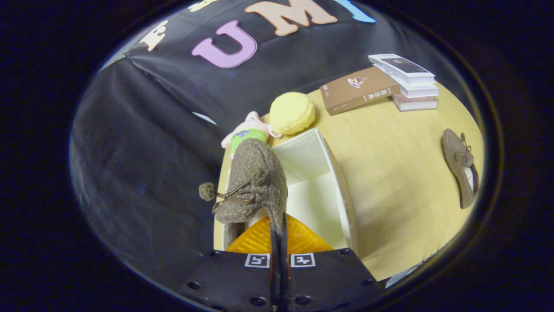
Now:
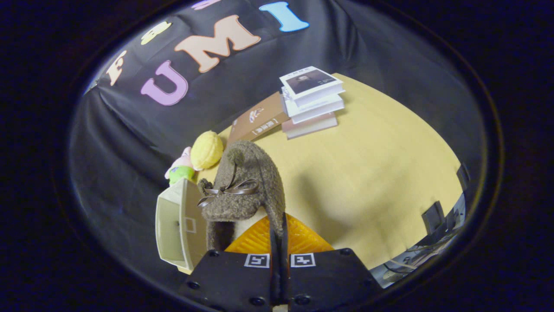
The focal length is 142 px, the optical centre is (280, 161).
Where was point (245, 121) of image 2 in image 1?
[345, 86]
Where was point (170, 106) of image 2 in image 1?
[230, 69]
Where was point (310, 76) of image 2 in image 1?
[403, 62]
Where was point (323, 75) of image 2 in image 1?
[413, 64]
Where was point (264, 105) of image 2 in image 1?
[365, 75]
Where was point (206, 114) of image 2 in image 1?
[276, 80]
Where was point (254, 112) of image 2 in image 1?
[353, 79]
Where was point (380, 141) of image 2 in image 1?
[458, 130]
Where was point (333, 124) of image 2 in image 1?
[434, 106]
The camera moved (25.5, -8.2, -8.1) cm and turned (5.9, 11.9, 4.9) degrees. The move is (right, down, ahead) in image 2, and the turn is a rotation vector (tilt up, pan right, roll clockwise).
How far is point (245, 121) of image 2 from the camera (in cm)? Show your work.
Same point in image 1: (345, 86)
Lens distortion: too large to triangulate
Estimated depth ~ 53.5 cm
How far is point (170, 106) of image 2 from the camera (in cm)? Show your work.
Same point in image 1: (230, 69)
Lens distortion: too large to triangulate
Estimated depth ~ 61.3 cm
